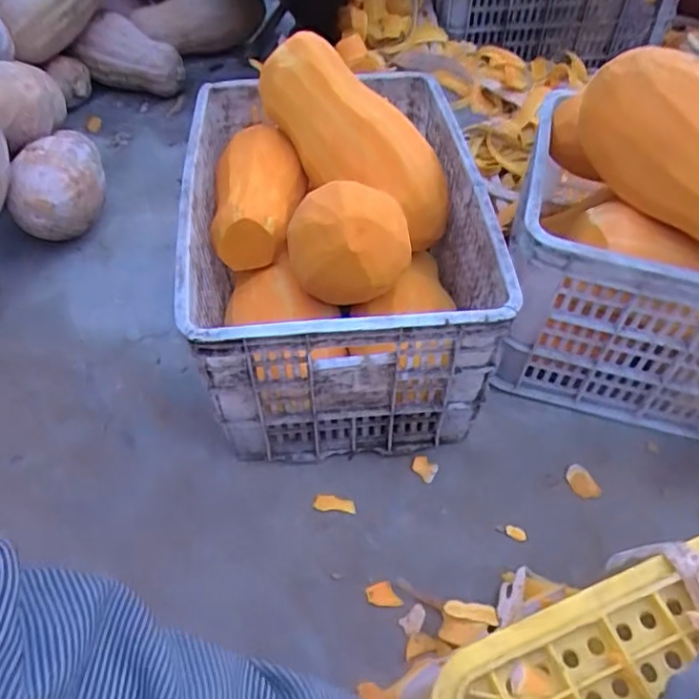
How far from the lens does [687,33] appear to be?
155.0cm

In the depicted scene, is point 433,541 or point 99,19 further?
point 99,19

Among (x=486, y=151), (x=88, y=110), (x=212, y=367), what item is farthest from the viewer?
(x=88, y=110)

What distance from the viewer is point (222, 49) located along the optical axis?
1256 mm

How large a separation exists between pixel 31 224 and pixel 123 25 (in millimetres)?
663

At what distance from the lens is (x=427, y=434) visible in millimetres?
772

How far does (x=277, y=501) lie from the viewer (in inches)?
29.56

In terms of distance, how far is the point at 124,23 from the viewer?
52.61 inches

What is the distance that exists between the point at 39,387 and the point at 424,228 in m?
0.600

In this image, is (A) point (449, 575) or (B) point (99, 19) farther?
(B) point (99, 19)

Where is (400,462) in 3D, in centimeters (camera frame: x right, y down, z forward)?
(6.7, 14.7, 78.4)

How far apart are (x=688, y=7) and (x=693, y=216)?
117.8 centimetres

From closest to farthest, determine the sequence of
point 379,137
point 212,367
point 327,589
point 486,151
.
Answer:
1. point 212,367
2. point 327,589
3. point 379,137
4. point 486,151

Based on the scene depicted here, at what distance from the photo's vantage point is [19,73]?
1042mm

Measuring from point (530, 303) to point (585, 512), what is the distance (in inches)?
10.58

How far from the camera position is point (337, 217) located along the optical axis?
1.975 feet

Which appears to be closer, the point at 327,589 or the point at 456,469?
the point at 327,589

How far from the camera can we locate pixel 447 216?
0.820 metres

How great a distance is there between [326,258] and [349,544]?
0.339m

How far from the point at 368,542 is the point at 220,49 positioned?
1056 millimetres

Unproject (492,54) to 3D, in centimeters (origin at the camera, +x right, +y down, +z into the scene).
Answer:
(27.5, -56.7, 116.1)

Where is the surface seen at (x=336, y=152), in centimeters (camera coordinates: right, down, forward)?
(-1.6, -24.4, 74.6)

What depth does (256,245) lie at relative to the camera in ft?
2.446
